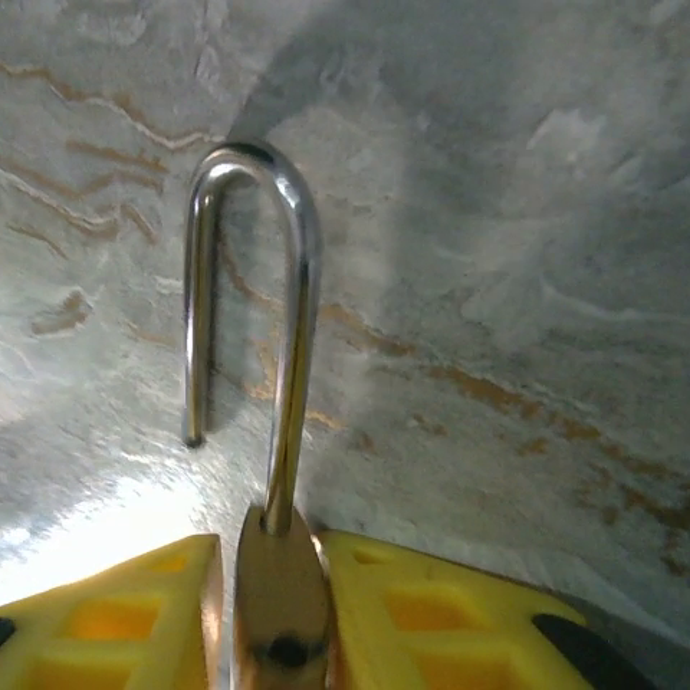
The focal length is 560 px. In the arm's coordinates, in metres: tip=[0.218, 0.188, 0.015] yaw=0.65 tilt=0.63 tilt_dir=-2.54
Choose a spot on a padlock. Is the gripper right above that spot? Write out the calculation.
Padlock: at (273, 633)
Going straight down, the gripper lands at: (290, 542)
Gap right in the picture ≈ 0.011 m, ignoring height (the point only appears left of the landing spot because of the viewpoint)
Gap up in the picture ≈ 0.008 m, ignoring height (the point only appears below the landing spot because of the viewpoint)
Picture right, in the arm's axes = (cos(yaw), sin(yaw)) = (cos(0.65), sin(0.65)) = (0.796, 0.605)
Picture up, in the arm's axes = (-sin(yaw), cos(yaw)) = (-0.605, 0.796)
Move = gap right · picture right + gap up · picture up = 0.011 · (0.796, 0.605) + 0.008 · (-0.605, 0.796) = (0.004, 0.013) m
New position = tip + move = (0.218, 0.188) + (0.004, 0.013) = (0.222, 0.201) m
Distance to move = √(0.004² + 0.013²) = 0.014 m
Lined up (within 0.02 m)? 0.014 < 0.02, so yes
